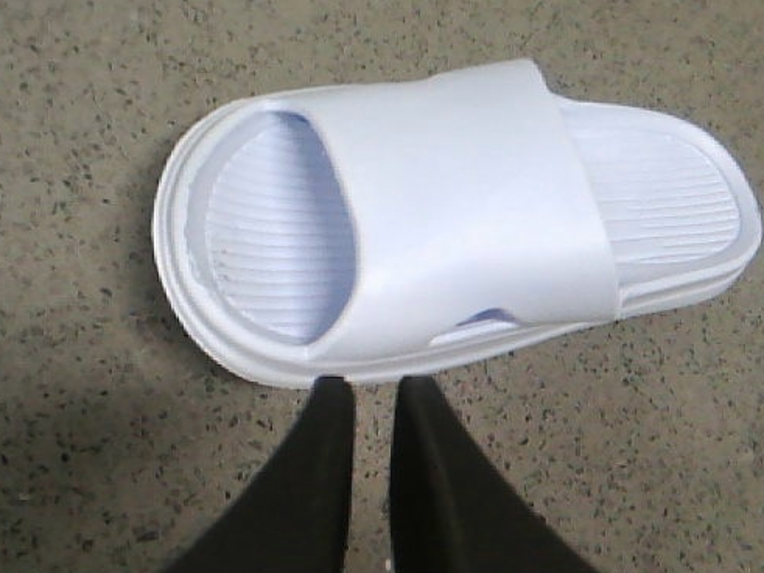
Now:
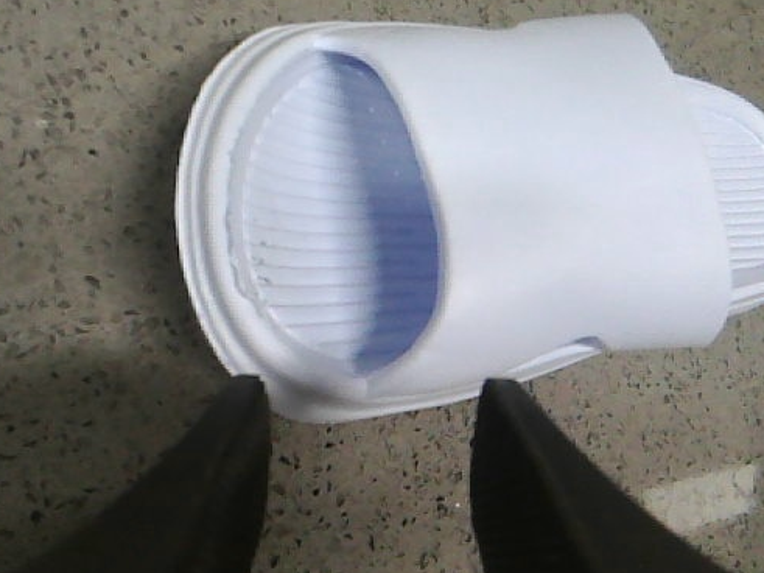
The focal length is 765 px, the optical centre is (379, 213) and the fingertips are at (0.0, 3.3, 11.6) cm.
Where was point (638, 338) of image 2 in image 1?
[542, 310]
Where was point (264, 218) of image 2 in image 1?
[225, 233]
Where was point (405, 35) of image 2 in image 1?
[334, 93]
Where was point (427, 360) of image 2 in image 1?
[350, 331]
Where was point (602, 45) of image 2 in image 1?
[494, 83]
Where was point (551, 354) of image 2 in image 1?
[469, 328]
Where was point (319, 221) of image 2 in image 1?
[275, 237]
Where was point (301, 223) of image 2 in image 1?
[258, 238]
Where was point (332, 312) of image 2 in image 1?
[286, 302]
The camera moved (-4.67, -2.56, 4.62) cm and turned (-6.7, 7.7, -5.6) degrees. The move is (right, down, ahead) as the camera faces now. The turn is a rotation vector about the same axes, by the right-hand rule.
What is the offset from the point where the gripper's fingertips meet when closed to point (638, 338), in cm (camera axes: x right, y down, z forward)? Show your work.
Same point in image 1: (542, 310)
Lens distortion: small
Without the rotation = (542, 310) rotated by (6.7, -7.7, 5.6) degrees = (430, 229)
Shift in x = 430 - 638 = -208 px
Pixels from centre = 430 - 379 = 51 px
Depth = (focal length × move right - pixels from centre × move ahead) / shift = (765 × (-4.67) - 51 × 4.62) / (-208) = (-3572.55 - 235.62) / (-208) = -3808.17 / (-208) = 18.3 cm
Right of the camera = (x - centre x) × depth / focal length = (638 - 379) × 18.3 / 765 = 6.2 cm
Down from the camera = (y - centre y) × depth / focal length = (338 - 213) × 18.3 / 765 = 3.0 cm
From the fingertips = (right, down, depth) - fingertips = (6.2, 3.0, 18.3) - (0.0, 3.3, 11.6) = (6.2, -0.3, 6.7) cm
Between the fingers? no
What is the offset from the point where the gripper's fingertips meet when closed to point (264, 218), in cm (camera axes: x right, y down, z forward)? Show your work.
Same point in image 1: (225, 233)
Lens distortion: small
Without the rotation = (225, 233) rotated by (6.7, -7.7, 5.6) degrees = (117, 121)
Shift in x = 117 - 264 = -147 px
Pixels from centre = 117 - 379 = -262 px
Depth = (focal length × move right - pixels from centre × move ahead) / shift = (765 × (-4.67) - (-262) × 4.62) / (-147) = (-3572.55 - (-1210.44)) / (-147) = -2362.11 / (-147) = 16.1 cm
Right of the camera = (x - centre x) × depth / focal length = (264 - 379) × 16.1 / 765 = -2.4 cm
Down from the camera = (y - centre y) × depth / focal length = (218 - 213) × 16.1 / 765 = 0.1 cm
From the fingertips = (right, down, depth) - fingertips = (-2.4, 0.1, 16.1) - (0.0, 3.3, 11.6) = (-2.4, -3.2, 4.5) cm
Between the fingers? no
